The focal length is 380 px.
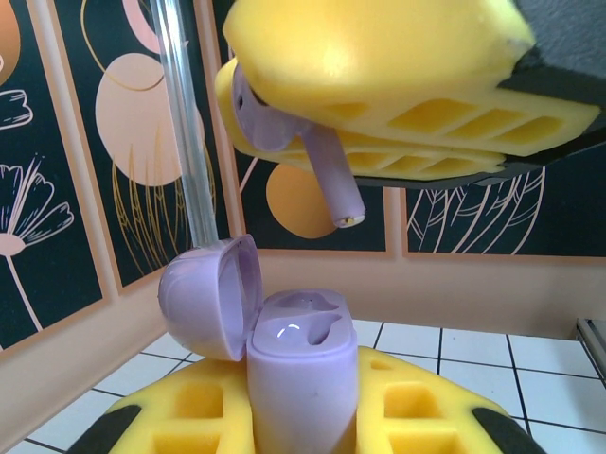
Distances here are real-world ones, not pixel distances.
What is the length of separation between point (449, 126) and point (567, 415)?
0.525 meters

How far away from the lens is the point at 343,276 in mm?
773

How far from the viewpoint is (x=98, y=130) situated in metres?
0.628

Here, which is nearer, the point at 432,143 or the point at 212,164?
the point at 432,143

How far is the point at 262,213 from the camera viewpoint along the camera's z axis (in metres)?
0.808

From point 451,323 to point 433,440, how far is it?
0.709 m

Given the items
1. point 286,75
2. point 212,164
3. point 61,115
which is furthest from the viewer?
point 212,164

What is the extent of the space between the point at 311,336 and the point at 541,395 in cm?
52.9

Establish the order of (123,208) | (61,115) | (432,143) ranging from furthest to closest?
(123,208), (61,115), (432,143)

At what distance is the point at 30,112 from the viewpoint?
0.527 m

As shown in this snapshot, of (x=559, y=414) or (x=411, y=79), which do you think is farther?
(x=559, y=414)

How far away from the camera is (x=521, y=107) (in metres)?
0.057

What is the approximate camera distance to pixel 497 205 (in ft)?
2.066

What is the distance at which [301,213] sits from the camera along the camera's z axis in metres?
0.774

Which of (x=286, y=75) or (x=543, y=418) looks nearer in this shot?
(x=286, y=75)

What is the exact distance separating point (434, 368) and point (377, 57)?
1.877 feet

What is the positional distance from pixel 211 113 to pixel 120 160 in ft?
0.711

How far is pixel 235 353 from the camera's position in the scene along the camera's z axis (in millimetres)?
76

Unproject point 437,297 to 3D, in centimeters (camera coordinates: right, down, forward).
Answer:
(26.0, 13.0, 70.9)

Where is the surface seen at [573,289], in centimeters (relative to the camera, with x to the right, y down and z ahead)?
(45.4, 10.1, 61.8)

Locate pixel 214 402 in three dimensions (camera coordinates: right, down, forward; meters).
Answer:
(-0.019, 0.037, 0.080)

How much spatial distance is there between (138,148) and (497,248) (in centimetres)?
67.9

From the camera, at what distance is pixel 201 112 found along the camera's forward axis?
0.795 meters
